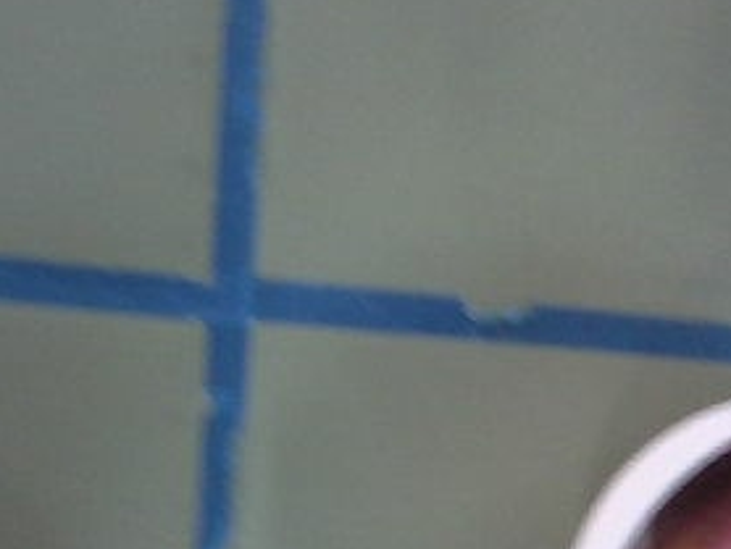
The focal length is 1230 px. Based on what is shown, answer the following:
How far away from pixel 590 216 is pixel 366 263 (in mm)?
54

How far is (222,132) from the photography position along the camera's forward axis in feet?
0.913

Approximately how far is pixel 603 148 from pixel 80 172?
0.391 feet

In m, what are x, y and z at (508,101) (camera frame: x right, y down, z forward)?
(0.033, -0.040, 0.285)

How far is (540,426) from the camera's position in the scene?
0.295 metres

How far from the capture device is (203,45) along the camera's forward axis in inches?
10.86

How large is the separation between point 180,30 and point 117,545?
11.7 cm

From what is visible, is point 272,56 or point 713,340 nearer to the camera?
point 272,56

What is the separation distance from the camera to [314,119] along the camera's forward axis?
0.281 meters

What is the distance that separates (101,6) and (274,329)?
80mm

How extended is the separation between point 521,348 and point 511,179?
0.040 meters

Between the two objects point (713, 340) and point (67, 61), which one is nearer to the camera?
point (67, 61)

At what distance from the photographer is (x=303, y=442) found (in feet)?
0.945

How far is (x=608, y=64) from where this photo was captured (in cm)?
28.8

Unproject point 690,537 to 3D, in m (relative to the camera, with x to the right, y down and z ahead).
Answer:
(0.069, 0.056, 0.254)

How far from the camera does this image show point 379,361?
0.946 ft

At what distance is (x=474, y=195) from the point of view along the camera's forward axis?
0.941 ft

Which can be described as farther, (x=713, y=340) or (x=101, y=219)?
(x=713, y=340)

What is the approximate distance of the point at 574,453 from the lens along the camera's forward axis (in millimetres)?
297

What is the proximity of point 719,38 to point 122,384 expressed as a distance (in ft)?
0.526

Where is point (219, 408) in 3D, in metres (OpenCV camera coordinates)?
(-0.034, 0.031, 0.285)
